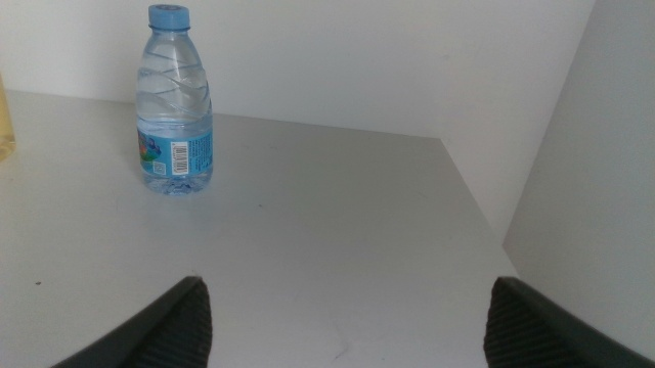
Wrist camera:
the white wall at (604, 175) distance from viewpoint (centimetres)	53.7
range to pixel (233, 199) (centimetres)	45.3
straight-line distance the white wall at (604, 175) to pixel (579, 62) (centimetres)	16.1
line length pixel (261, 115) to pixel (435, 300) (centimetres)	38.3
